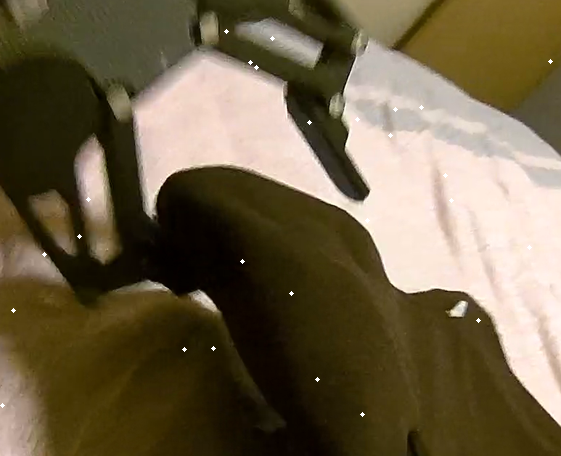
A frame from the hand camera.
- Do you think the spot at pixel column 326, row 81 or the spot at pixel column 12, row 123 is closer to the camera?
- the spot at pixel column 12, row 123
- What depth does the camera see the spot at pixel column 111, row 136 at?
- approximately 15.4 cm
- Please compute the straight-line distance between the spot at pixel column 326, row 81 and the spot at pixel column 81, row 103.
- approximately 7.7 cm
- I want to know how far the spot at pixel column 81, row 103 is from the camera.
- approximately 14.5 cm
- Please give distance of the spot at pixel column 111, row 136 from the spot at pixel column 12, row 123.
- approximately 3.0 cm
